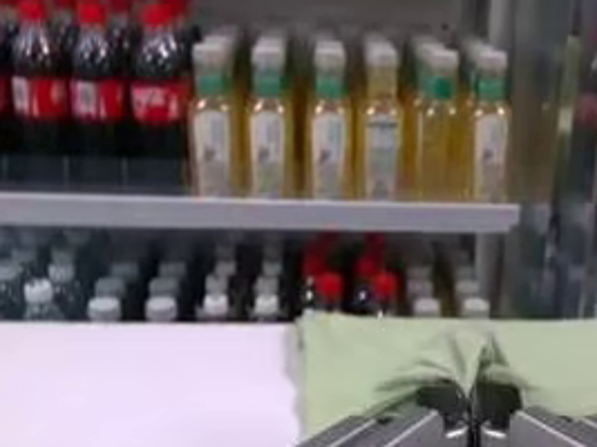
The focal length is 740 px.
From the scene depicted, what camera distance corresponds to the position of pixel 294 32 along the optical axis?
1.103m

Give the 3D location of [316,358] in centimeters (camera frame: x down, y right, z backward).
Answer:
(7.2, 1.1, -39.9)

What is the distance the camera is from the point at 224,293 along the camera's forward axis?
3.486 feet

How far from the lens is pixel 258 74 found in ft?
3.118

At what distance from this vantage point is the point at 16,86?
95.6cm

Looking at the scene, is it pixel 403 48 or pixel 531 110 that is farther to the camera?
pixel 403 48

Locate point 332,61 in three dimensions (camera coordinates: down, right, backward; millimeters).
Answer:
(-208, 46, -950)

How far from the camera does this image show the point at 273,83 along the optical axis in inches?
37.53

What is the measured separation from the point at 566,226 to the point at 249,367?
0.589 m

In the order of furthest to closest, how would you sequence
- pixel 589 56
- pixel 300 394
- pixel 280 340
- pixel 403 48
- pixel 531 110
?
pixel 403 48 → pixel 531 110 → pixel 589 56 → pixel 280 340 → pixel 300 394

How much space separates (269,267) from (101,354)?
720 millimetres

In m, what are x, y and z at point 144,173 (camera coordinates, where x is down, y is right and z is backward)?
(-0.065, -0.191, -0.988)

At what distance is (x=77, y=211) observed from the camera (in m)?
0.971

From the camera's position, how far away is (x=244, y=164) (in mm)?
986

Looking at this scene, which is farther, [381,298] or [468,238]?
[468,238]

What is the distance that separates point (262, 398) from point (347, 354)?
0.174 feet

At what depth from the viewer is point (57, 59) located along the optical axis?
3.129 feet

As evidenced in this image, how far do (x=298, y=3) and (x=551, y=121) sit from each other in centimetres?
53.8

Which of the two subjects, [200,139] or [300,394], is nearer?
[300,394]

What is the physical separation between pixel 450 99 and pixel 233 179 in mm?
301

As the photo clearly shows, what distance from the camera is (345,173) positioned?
3.194 feet

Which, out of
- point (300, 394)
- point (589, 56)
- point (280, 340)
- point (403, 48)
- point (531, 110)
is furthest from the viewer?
point (403, 48)

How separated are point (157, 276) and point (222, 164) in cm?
26.3
